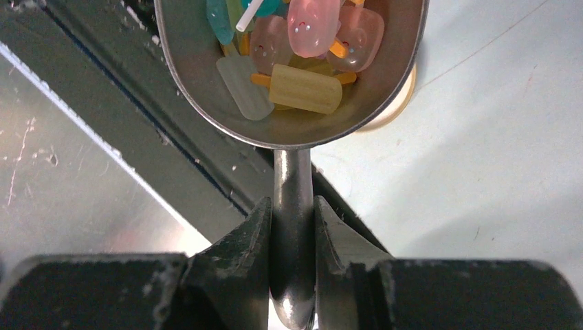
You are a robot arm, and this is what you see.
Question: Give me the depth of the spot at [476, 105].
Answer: 23.1 cm

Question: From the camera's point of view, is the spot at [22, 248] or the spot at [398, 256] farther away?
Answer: The spot at [22, 248]

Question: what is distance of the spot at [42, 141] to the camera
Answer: 30.8 cm

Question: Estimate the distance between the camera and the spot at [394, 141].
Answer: 25.3 cm

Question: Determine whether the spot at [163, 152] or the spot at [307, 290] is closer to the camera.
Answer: The spot at [307, 290]

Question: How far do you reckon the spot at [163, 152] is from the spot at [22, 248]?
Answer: 27.5 cm

